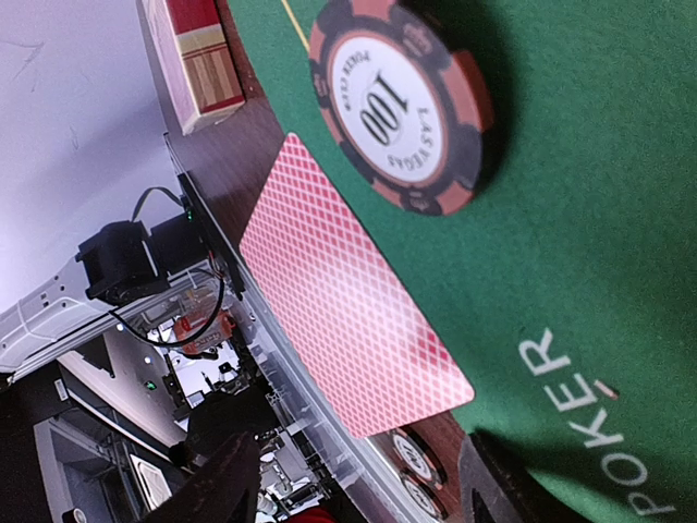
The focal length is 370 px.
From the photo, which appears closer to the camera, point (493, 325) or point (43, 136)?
point (493, 325)

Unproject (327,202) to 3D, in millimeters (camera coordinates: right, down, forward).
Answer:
(-7, -15, 100)

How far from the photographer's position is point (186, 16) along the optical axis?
11.1 cm

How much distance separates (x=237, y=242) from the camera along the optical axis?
29.9 cm

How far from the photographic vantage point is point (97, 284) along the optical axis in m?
0.324

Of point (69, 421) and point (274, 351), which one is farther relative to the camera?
point (69, 421)

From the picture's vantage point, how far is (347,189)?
91 millimetres

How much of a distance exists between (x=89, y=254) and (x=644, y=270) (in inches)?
17.28

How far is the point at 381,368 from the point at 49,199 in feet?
2.025

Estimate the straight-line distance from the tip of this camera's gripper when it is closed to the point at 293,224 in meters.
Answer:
0.071

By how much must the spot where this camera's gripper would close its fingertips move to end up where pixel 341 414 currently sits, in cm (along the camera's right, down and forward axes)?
(-0.6, 0.1, 3.3)

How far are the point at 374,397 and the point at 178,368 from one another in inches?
163.67

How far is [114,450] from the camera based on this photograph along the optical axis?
3.767 meters

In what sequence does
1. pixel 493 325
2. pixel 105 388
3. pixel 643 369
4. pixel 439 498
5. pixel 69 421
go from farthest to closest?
1. pixel 105 388
2. pixel 69 421
3. pixel 439 498
4. pixel 493 325
5. pixel 643 369

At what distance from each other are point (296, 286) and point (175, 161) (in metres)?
0.470

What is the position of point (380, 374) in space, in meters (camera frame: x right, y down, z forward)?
(0.008, 0.033, 0.103)

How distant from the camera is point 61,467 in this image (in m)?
2.763

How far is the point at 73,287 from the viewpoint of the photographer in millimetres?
318

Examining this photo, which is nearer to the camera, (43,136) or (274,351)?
(274,351)

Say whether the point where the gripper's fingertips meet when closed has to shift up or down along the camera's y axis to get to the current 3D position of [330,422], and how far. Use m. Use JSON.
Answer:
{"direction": "down", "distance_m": 0.081}

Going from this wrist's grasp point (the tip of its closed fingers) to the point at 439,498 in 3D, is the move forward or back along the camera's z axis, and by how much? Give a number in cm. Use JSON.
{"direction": "forward", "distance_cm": 6.3}

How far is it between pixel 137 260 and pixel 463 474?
0.372 m

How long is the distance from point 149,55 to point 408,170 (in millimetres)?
462

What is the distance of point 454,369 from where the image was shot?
0.084 meters

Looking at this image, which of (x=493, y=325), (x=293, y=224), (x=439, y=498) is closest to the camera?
(x=493, y=325)

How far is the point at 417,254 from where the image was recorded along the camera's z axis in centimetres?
7.8

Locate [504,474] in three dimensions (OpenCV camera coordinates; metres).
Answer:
(0.034, 0.048, 0.069)
